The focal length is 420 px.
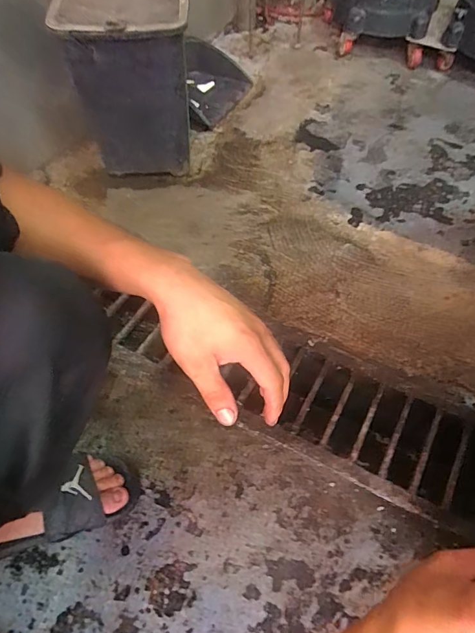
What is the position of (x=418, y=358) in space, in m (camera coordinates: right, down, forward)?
(0.325, 0.077, 0.743)

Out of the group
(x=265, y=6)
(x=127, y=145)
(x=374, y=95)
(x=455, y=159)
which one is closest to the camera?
(x=127, y=145)

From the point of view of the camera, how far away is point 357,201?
98.3 cm

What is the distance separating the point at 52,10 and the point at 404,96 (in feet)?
3.01

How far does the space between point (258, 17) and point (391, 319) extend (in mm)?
1203

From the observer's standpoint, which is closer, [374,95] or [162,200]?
[162,200]

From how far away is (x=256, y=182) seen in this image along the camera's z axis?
100.4 cm

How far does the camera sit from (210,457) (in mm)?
640

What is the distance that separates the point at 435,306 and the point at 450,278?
0.08 m

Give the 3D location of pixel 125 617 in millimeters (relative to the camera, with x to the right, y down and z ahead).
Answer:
(-144, 389, 520)

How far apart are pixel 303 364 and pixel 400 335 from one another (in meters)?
0.22

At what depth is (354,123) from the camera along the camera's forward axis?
1.15 metres

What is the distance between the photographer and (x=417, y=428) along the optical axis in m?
0.81

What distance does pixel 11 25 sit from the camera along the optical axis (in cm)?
79.7

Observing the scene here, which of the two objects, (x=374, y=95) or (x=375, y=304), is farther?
(x=374, y=95)

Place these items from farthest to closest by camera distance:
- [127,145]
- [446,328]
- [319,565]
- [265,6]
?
[265,6] > [127,145] > [446,328] > [319,565]

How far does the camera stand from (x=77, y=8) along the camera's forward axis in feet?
2.63

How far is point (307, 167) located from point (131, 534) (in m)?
0.87

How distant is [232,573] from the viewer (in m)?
0.55

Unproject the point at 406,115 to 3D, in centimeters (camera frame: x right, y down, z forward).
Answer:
(46.0, -53.9, 117.5)

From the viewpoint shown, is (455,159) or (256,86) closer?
(455,159)

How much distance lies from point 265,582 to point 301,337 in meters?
0.40

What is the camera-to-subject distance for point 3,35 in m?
0.79
